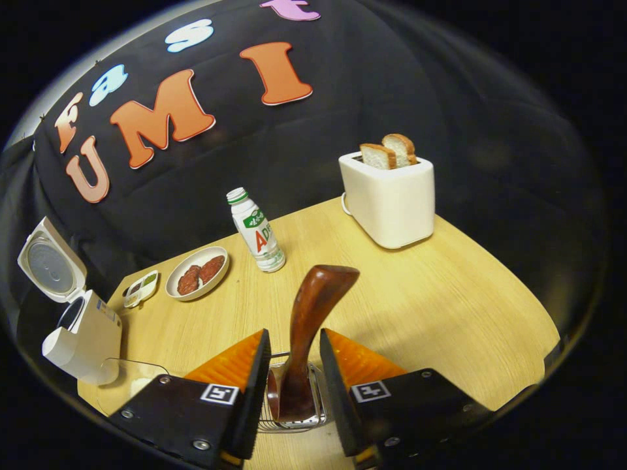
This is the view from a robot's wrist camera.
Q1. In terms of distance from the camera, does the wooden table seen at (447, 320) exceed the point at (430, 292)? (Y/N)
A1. N

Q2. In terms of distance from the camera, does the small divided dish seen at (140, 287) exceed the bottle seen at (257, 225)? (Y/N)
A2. Y

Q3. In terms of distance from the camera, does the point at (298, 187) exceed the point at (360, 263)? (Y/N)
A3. Y

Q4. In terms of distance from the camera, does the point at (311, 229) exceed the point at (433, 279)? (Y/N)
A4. Y

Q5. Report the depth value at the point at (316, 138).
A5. 22.8 inches

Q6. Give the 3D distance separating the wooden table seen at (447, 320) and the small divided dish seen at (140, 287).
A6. 32.4 inches

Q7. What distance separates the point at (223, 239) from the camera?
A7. 25.4 inches

